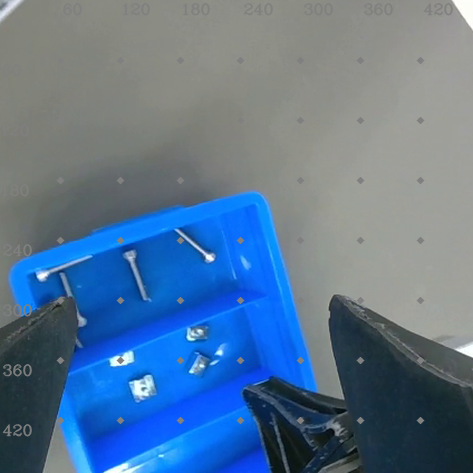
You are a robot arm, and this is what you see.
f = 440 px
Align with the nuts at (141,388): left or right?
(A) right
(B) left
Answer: B
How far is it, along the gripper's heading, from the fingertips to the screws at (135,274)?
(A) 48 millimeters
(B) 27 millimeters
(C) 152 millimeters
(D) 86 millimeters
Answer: C
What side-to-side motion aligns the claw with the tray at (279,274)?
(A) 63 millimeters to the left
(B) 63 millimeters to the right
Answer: B
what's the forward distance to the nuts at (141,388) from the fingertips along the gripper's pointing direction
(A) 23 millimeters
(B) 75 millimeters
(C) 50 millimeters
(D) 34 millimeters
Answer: B
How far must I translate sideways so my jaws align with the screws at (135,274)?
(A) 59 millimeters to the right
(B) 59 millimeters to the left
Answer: B
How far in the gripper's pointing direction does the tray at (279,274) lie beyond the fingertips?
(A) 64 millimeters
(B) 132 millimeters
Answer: B
